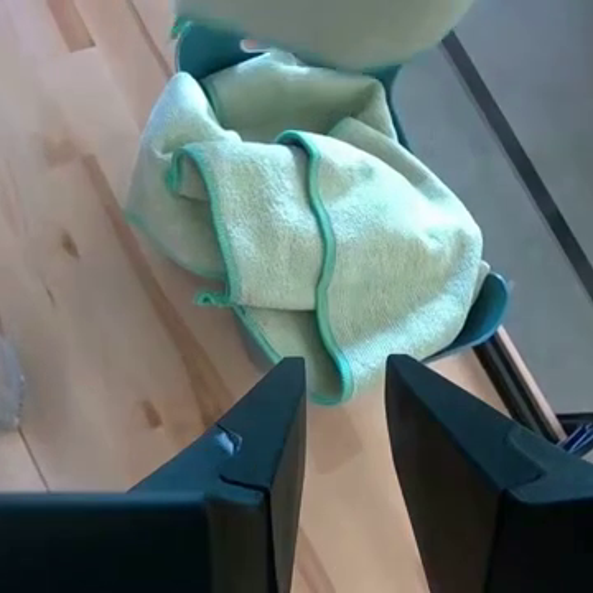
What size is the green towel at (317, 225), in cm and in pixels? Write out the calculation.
Physical size ≈ 23.4 cm
Opposite edges: (187, 74), (429, 355)
Size in pixels = √((429 − 187)² + (355 − 74)²) = 371 px
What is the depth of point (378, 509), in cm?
43.1
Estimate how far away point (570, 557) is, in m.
0.049
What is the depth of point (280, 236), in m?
0.285
